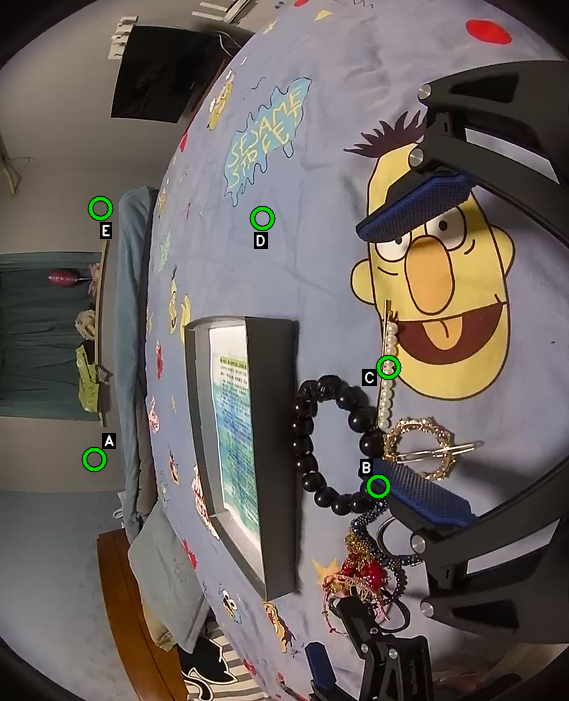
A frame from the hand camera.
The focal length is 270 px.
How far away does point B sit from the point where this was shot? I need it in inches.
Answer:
~3.5 inches
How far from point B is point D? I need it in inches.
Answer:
~8.9 inches
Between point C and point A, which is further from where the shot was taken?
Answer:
point A
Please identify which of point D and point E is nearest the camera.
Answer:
point D
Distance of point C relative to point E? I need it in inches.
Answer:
~104.9 inches
